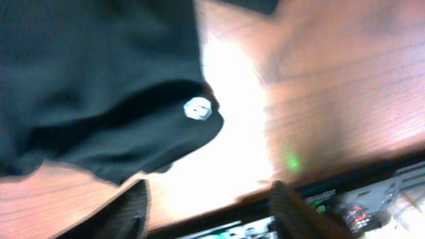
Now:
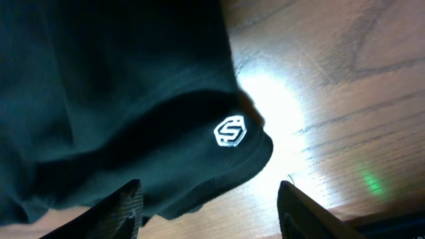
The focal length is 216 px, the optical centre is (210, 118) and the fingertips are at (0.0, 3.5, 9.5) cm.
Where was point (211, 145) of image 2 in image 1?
[183, 117]
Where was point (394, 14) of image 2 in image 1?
[298, 45]
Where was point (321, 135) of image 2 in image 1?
[258, 118]
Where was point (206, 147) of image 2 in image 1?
[180, 118]
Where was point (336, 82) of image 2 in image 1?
[266, 82]
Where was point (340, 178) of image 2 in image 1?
[270, 153]
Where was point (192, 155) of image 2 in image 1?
[170, 122]
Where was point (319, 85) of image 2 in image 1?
[256, 84]
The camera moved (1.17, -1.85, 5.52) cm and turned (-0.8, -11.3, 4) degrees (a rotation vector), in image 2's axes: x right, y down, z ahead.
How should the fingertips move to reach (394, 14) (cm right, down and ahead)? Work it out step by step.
Same point in image 1: (298, 45)
Lens distortion: small
With the camera's turn undone = (298, 45) rotated by (0.8, 11.3, -4) degrees = (347, 25)
Shift in x = 347 - 394 = -47 px
Pixels from centre = 347 - 210 = 137 px
Depth = (focal length × move right - pixels from centre × move ahead) / shift = (216 × 1.17 - 137 × 5.52) / (-47) = (252.72 - 756.24) / (-47) = -503.52 / (-47) = 10.7 cm
Right of the camera = (x - centre x) × depth / focal length = (394 - 210) × 10.7 / 216 = 9.1 cm
Down from the camera = (y - centre y) × depth / focal length = (14 - 118) × 10.7 / 216 = -5.2 cm
From the fingertips = (right, down, depth) - fingertips = (9.1, -5.2, 10.7) - (0.0, 3.5, 9.5) = (9.1, -8.7, 1.2) cm
Would closing now pinch that exact spot? no
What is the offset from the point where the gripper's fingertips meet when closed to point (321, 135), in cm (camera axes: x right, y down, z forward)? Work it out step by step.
Same point in image 1: (258, 118)
Lens distortion: small
With the camera's turn undone = (258, 118) rotated by (0.8, 11.3, -4) degrees = (305, 110)
Shift in y = 110 - 135 = -25 px
Pixels from centre = 110 - 118 = -8 px
Depth = (focal length × move down - pixels from centre × move ahead) / shift = (216 × (-1.85) - (-8) × 5.52) / (-25) = (-399.6 - (-44.16)) / (-25) = -355.44 / (-25) = 14.2 cm
Right of the camera = (x - centre x) × depth / focal length = (321 - 210) × 14.2 / 216 = 7.3 cm
Down from the camera = (y - centre y) × depth / focal length = (135 - 118) × 14.2 / 216 = 1.1 cm
From the fingertips = (right, down, depth) - fingertips = (7.3, 1.1, 14.2) - (0.0, 3.5, 9.5) = (7.3, -2.4, 4.7) cm
Would closing now pinch that exact spot? no
